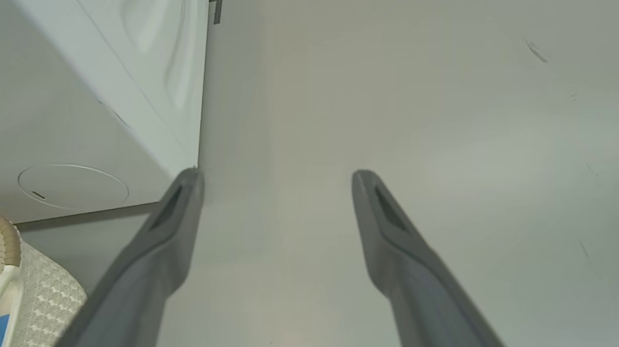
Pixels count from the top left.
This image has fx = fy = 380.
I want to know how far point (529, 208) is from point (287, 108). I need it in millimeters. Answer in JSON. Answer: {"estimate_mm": 317}
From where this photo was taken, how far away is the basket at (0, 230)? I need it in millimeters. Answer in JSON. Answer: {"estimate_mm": 298}
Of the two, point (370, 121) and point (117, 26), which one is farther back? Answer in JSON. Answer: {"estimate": "point (370, 121)"}
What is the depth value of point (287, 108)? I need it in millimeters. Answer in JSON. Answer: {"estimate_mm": 548}
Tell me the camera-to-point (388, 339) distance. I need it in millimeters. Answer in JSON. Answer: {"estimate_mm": 361}
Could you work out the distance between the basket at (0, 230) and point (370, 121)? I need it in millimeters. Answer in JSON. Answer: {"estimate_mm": 427}
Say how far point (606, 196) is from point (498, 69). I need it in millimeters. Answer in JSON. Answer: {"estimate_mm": 207}
